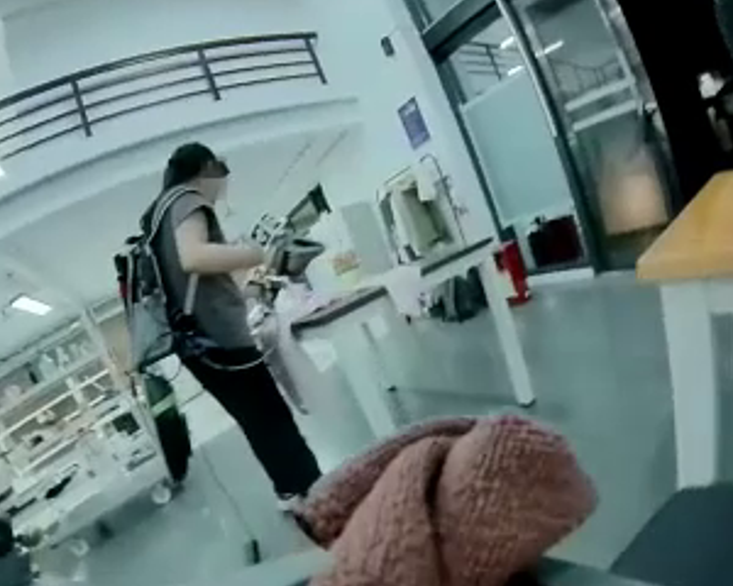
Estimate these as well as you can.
[request] In three-dimensional space, how far apart are the reddish-pink knitted cloth @ [445, 526] and the spot at [521, 196]?
[reply] 11.8ft
[request] Who is nearer to the camera, the reddish-pink knitted cloth @ [445, 526] or the spot at [423, 50]?
[reply] the reddish-pink knitted cloth @ [445, 526]
[request] What is the true 3D distance from the spot at [575, 155] to the spot at [428, 135]?
[reply] 4.4ft
